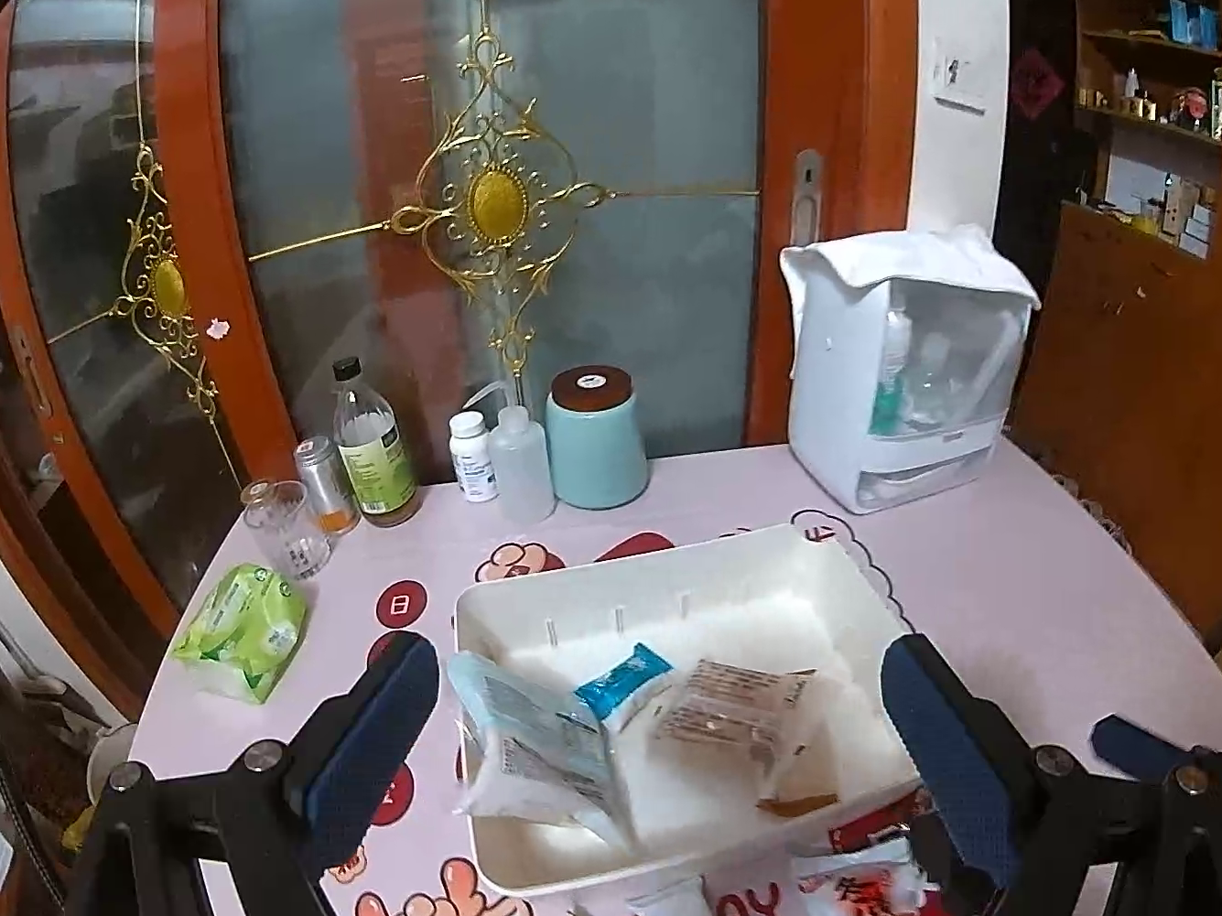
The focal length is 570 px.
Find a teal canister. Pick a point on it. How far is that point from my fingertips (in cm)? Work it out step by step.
Where the fingertips would meet: pixel (651, 630), depth ≈ 13.1 cm
Teal canister: pixel (599, 459), depth ≈ 59.3 cm
Forward = object depth - fingertip depth = 59.3 - 13.1 = 46.2 cm
Right of the fingertips ≈ -5.6 cm
Down from the fingertips ≈ -5.9 cm
Distance = sqrt(forward^2 + right^2 + down^2) = sqrt(46.2^2 + (-5.6)^2 + (-5.9)^2) = 46.9 cm
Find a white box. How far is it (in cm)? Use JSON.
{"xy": [772, 599], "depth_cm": 51.1}
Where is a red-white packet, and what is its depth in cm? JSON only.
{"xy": [868, 910], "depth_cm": 24.3}
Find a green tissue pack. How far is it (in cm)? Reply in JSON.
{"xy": [237, 645], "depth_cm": 40.6}
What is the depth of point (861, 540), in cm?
58.3
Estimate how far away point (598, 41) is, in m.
0.45
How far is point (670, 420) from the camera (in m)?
0.74
